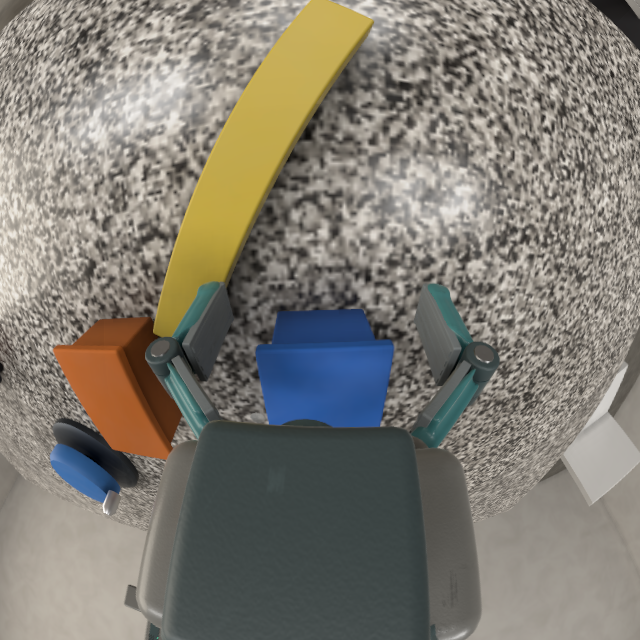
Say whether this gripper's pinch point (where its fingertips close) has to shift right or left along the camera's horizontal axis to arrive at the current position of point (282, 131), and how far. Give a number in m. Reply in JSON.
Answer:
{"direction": "left", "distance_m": 0.021}

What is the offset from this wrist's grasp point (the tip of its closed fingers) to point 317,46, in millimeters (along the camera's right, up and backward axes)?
(-3, 132, 44)

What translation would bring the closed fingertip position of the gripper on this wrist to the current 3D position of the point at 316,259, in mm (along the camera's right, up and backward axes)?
(-4, 29, -37)

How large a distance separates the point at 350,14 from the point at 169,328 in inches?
8.83

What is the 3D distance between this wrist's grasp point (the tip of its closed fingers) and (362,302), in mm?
60

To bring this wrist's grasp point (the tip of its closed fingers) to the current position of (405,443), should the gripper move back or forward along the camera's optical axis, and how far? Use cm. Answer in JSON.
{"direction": "back", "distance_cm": 10.2}

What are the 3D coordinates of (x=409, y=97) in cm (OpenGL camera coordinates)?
(5.5, 13.6, -12.3)

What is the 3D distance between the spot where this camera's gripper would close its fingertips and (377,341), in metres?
0.036

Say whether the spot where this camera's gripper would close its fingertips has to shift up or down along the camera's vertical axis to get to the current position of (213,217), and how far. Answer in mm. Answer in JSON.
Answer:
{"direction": "up", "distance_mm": 46}

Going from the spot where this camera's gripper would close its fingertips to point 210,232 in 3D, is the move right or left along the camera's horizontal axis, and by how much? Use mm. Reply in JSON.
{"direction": "left", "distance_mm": 62}

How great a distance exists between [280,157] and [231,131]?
31 mm

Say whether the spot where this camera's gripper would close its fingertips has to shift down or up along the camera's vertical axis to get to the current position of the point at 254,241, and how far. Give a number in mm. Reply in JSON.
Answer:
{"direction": "up", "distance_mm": 40}

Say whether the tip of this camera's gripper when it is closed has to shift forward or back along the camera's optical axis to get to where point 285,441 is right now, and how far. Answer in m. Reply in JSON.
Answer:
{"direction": "back", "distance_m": 0.102}

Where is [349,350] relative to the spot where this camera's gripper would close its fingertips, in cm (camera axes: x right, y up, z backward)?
(1.3, -2.5, -0.1)

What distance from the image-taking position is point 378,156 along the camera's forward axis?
0.143 metres

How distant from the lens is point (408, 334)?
20.3 centimetres

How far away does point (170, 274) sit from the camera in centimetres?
14.9

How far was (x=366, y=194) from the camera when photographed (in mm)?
154

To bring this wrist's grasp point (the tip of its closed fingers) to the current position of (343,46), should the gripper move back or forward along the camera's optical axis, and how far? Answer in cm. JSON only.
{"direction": "back", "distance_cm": 4.4}
